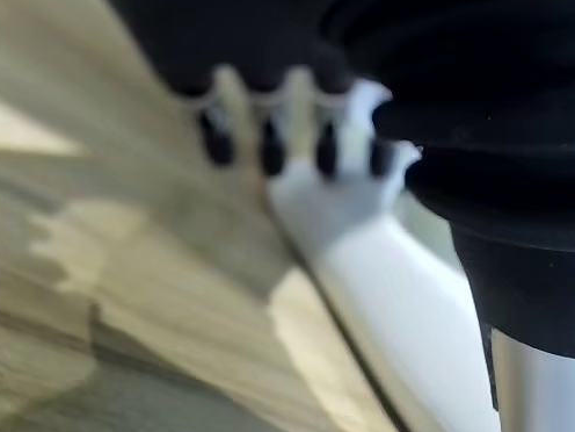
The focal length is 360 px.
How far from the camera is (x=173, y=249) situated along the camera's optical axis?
18.3cm

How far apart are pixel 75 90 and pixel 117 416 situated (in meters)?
0.147

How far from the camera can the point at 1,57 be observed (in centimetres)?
16.8

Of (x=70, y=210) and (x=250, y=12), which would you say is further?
(x=70, y=210)

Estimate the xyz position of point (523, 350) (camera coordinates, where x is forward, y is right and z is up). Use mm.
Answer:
(85, 59, -33)

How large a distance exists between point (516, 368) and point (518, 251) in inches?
1.44

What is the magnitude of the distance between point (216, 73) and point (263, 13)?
0.035m

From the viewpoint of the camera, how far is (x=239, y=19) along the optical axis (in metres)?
0.081

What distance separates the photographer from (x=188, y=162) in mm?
209

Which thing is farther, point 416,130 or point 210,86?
point 210,86

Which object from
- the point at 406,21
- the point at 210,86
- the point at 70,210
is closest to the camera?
the point at 406,21

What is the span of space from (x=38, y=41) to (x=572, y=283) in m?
0.226

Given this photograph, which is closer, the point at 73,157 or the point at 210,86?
the point at 210,86

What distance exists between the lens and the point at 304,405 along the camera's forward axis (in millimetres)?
189

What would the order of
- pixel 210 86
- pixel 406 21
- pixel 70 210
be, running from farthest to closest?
pixel 70 210 → pixel 210 86 → pixel 406 21

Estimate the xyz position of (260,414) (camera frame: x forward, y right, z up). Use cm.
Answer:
(17.4, -1.3, -9.6)

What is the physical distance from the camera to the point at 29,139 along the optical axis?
16.2cm

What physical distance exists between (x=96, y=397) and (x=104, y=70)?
0.156m

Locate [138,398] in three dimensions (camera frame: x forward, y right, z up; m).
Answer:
(0.147, -0.059, -0.073)

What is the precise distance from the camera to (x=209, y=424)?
15.9cm

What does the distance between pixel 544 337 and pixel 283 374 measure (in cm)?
13.9

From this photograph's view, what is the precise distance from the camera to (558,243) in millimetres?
60

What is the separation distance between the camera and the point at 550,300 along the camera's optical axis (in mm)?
74
